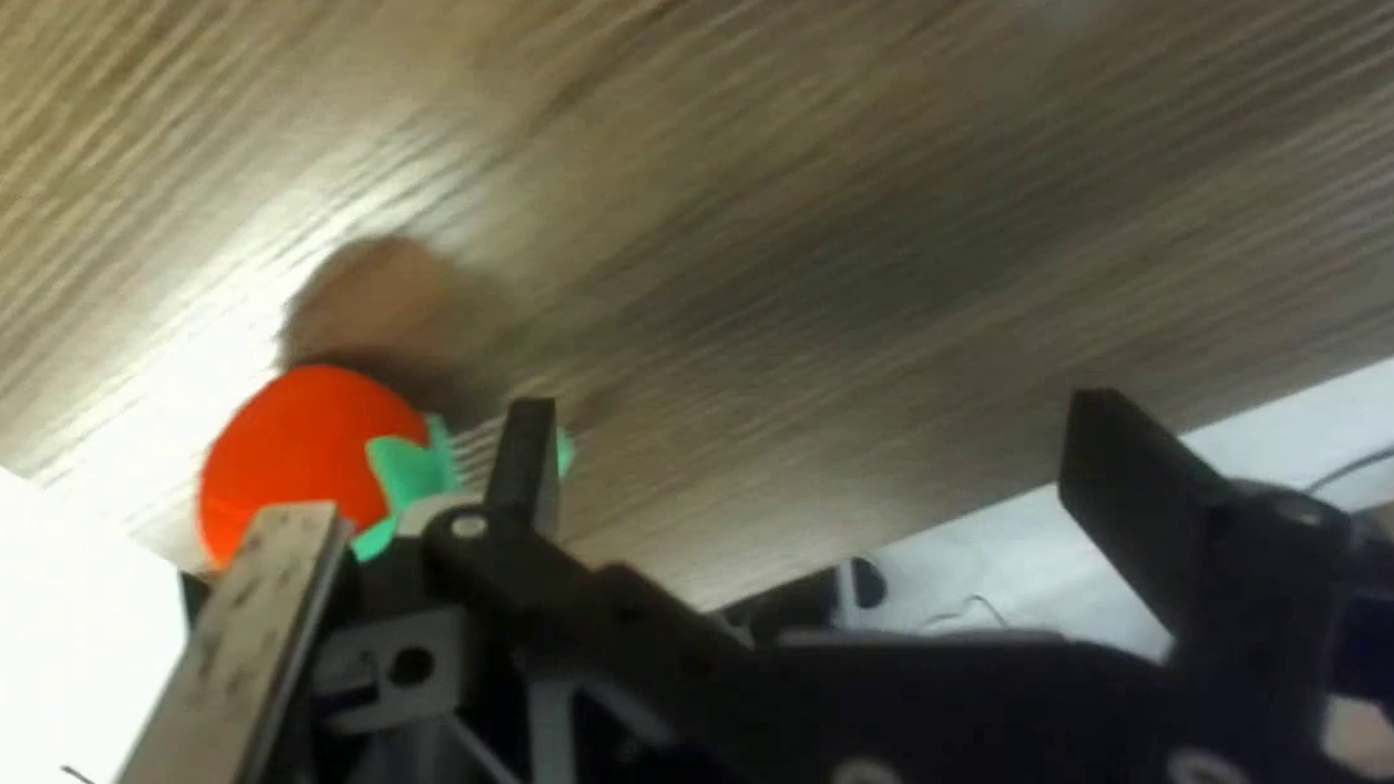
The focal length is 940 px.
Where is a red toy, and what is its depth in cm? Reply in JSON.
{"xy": [287, 451], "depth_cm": 18.3}
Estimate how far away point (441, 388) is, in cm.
21.4
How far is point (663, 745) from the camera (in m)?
0.078
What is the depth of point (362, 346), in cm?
20.7
